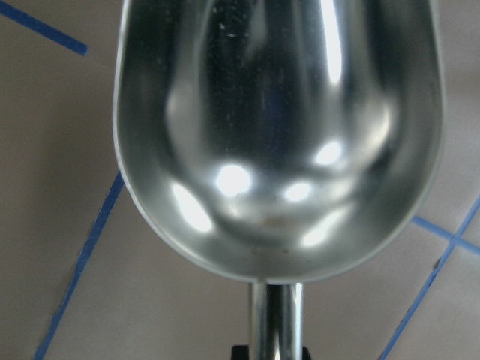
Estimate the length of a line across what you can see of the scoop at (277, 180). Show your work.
True size ≈ 12.4 cm
Opposite edges: (124, 180), (430, 180)
Apparent size = 430 - 124 = 306 px
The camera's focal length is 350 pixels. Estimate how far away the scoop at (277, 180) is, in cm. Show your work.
Depth = focal length × true size / apparent size = 350 × 12.4 / 306 = 14.2 cm
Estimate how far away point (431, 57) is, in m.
0.145
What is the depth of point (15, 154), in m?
0.310
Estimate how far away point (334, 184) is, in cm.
13.2
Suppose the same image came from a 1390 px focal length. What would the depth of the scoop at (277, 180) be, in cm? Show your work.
Depth = focal length × true size / apparent size = 1390 × 12.4 / 306 = 56.3 cm
